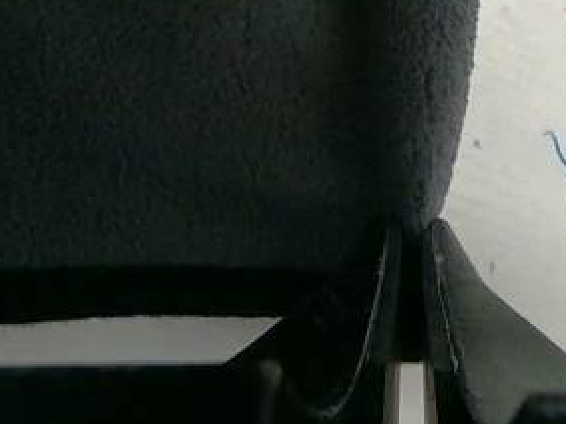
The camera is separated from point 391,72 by 0.157 metres.
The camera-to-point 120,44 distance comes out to 0.157 metres.
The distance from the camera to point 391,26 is 0.153 metres.
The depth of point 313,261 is 0.175 metres.
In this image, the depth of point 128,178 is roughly 0.166 metres.
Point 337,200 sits 0.169 metres from the camera.
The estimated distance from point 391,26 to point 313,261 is 0.054 metres.
